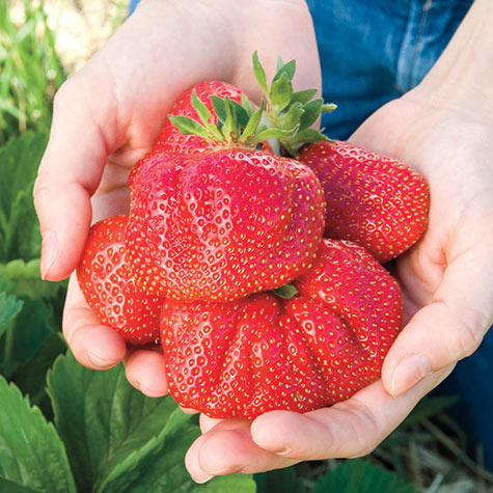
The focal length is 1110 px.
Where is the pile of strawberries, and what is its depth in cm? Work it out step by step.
Location: (257, 252)
Endpoints: (248, 417), (257, 59)
Apparent size = √((257 - 248)² + (417 - 59)²) = 358 px
True size ≈ 12.4 cm
Distance = focal length · true size / apparent size = 1110 · 12.4 / 358 = 38.4 cm
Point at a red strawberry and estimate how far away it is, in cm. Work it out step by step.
Location: (285, 339)
Endpoints: (167, 377), (400, 302)
Apparent size = √((400 - 167)² + (377 - 302)²) = 245 px
True size ≈ 8.4 cm
Distance = focal length · true size / apparent size = 1110 · 8.4 / 245 = 38.1 cm
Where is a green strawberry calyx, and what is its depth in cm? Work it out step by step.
Location: (228, 122)
Endpoints: (168, 115), (292, 131)
Apparent size = √((292 - 168)² + (131 - 115)²) = 125 px
True size ≈ 4.3 cm
Distance = focal length · true size / apparent size = 1110 · 4.3 / 125 = 38.2 cm
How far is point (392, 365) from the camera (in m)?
0.367
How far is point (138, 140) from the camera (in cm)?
45.4
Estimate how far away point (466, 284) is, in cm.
37.8
